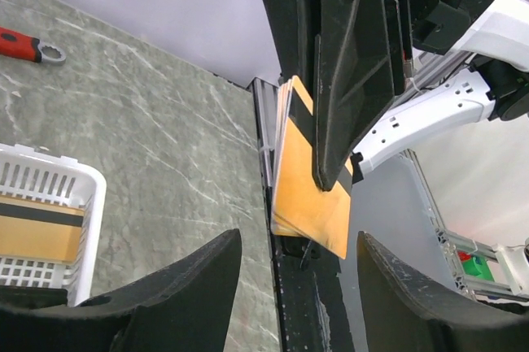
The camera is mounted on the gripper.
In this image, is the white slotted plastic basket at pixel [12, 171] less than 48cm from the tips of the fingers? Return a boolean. true
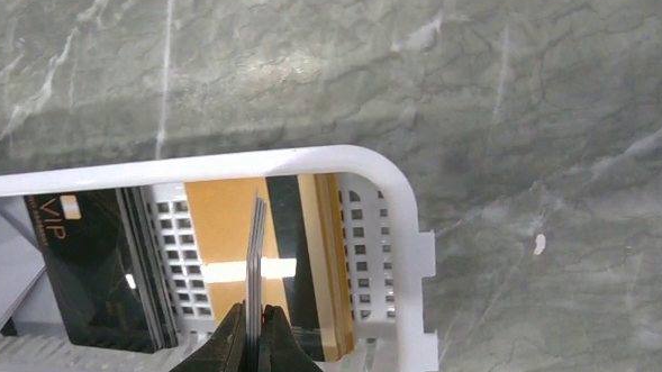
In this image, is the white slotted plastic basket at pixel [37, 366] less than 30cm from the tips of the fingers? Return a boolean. true
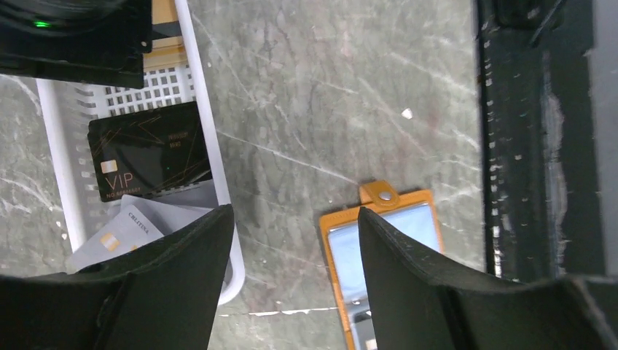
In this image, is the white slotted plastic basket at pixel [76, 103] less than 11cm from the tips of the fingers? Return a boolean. false
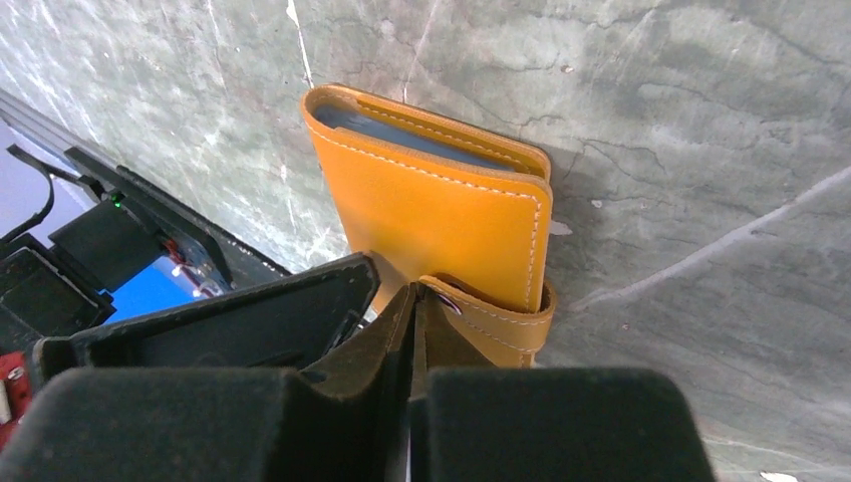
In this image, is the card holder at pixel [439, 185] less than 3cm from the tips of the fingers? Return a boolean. false
